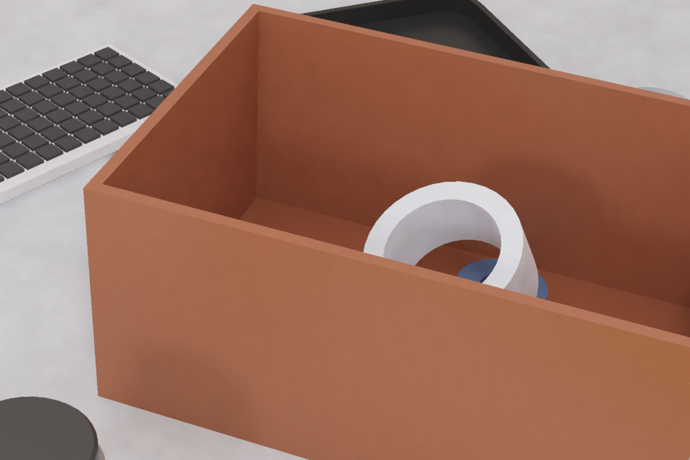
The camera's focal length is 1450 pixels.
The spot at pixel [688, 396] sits 80.0 cm from the camera.
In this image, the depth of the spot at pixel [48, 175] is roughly 116.3 cm.
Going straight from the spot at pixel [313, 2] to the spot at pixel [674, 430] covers 74.1 cm.
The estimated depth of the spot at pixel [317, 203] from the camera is 114.3 cm.
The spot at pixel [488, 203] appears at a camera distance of 91.5 cm.
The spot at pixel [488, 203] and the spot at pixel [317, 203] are 25.4 cm apart.
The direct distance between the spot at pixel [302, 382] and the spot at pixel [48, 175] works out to 36.6 cm.
